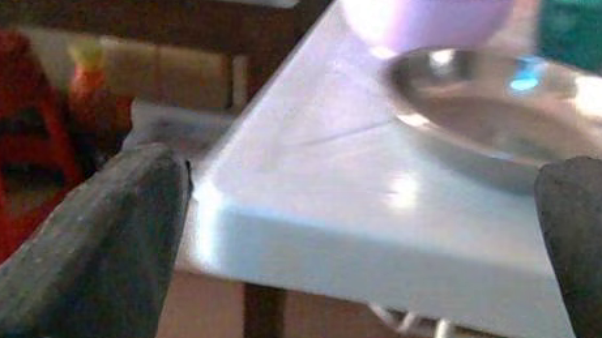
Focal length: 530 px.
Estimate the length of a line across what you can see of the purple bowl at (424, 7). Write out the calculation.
Real span ≈ 13.7 cm
Endpoints: (341, 7), (511, 7)
Span in the image = 511 − 341 = 170 px
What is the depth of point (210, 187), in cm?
25.8
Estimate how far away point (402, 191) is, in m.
0.269
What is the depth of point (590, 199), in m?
0.082
